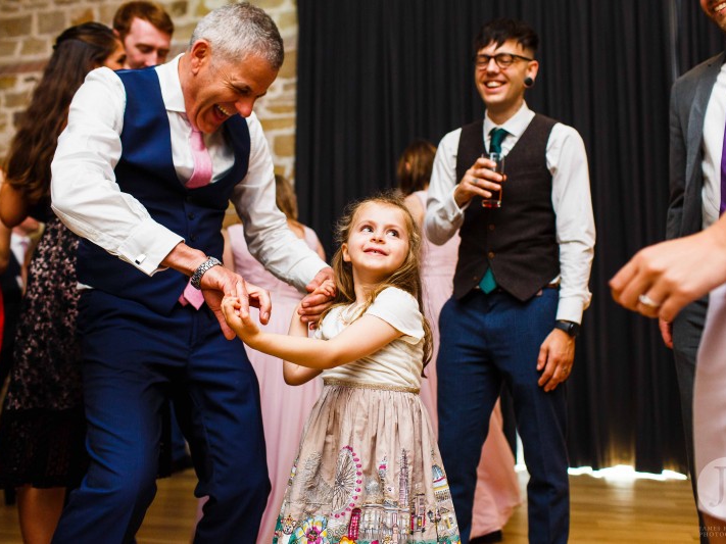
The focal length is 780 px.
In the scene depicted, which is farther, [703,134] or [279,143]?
[279,143]

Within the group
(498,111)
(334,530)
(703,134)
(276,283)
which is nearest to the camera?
(334,530)

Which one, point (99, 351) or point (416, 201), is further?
point (416, 201)

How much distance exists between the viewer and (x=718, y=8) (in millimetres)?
2137

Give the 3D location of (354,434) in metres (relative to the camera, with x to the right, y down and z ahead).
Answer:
(-0.02, 0.39, 1.87)

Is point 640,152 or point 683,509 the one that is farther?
point 640,152

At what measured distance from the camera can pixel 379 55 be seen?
527 centimetres

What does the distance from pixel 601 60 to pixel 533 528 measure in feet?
10.9

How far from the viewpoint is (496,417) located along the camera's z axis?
148 inches

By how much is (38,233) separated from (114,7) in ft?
5.74

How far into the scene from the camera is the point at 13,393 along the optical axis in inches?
91.2

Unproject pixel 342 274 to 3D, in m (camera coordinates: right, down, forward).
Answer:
(-0.06, 0.01, 2.20)

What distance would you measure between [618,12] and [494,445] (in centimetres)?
287

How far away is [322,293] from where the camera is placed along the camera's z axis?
2014 mm

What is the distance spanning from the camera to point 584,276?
7.97 ft

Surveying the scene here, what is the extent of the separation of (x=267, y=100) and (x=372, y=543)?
4.20 metres

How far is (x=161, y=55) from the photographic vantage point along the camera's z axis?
3535mm

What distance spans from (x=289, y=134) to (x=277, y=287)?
2.26 meters

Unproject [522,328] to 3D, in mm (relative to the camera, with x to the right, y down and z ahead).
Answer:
(495, 175, 2417)

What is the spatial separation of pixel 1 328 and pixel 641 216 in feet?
11.8

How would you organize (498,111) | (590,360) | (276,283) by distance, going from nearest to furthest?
(498,111)
(276,283)
(590,360)

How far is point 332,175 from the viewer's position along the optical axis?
5313 millimetres

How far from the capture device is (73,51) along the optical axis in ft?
7.95
